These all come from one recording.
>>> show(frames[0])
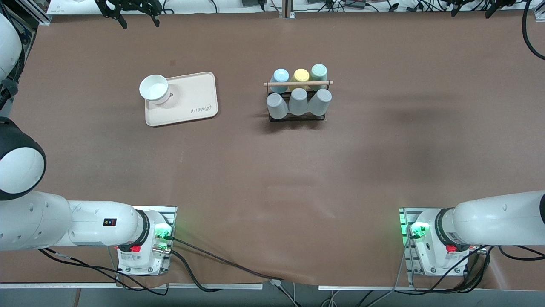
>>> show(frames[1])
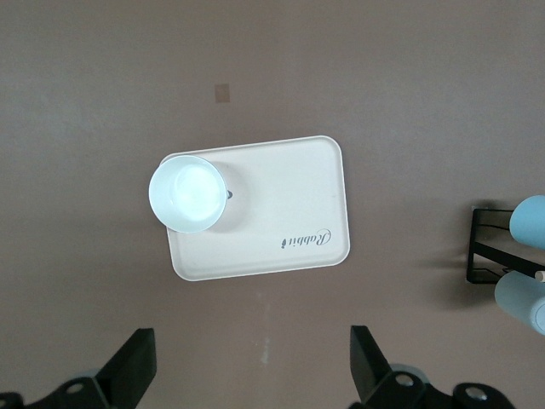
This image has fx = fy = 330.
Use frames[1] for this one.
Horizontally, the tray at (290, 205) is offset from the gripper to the right.
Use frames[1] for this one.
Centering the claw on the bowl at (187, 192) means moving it 13.4cm to the left and 5.4cm up.
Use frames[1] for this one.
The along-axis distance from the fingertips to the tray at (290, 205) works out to 40.0cm.
